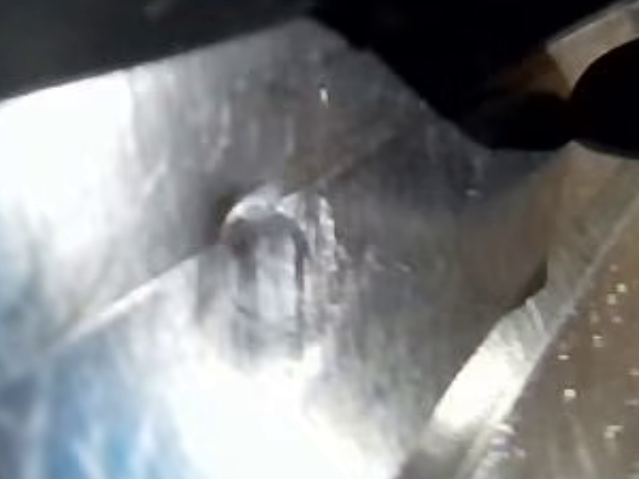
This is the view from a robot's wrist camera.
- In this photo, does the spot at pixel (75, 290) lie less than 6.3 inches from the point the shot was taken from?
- yes
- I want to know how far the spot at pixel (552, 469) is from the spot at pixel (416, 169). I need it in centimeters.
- about 5.3 centimeters
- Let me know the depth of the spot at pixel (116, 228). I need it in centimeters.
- about 8.6 centimeters
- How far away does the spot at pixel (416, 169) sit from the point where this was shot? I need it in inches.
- about 4.3 inches
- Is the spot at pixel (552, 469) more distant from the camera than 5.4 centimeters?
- yes
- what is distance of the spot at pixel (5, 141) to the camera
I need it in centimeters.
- about 8.6 centimeters
